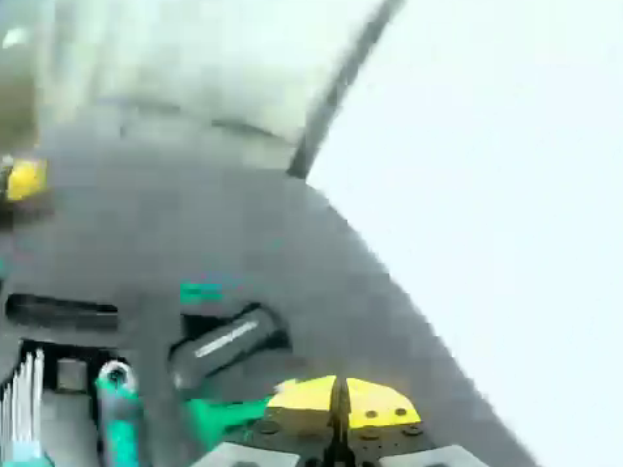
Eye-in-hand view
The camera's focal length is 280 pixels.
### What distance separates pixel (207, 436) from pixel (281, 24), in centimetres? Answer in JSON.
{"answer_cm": 72.5}

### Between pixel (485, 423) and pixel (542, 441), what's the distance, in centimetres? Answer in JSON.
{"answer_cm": 10.9}

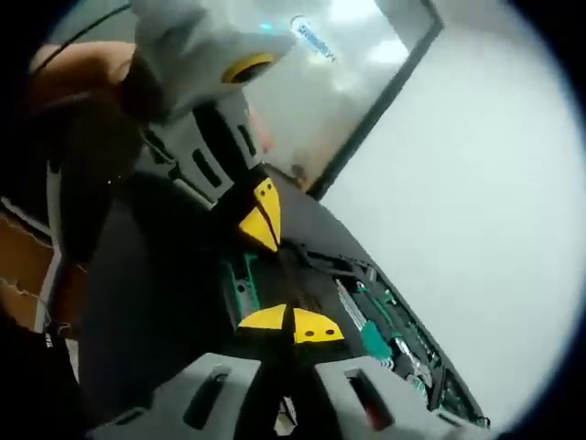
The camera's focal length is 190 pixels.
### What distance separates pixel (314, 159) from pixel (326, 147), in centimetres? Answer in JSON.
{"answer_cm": 7.6}

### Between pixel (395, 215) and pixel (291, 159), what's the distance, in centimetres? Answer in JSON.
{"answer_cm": 46.0}

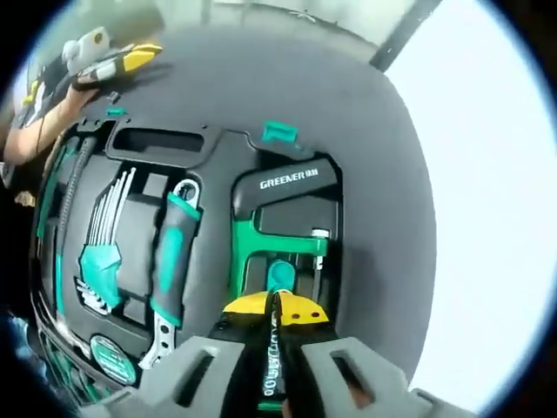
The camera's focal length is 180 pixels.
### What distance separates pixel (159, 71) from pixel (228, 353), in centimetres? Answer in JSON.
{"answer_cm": 36.2}

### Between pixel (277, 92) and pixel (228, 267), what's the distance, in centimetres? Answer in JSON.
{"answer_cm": 23.2}

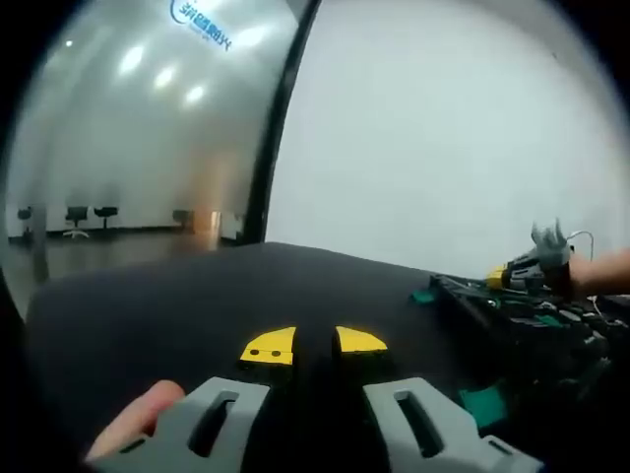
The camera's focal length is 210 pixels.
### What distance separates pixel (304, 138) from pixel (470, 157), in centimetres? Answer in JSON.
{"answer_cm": 55.8}

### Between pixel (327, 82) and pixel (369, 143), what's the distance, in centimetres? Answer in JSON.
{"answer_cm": 30.1}

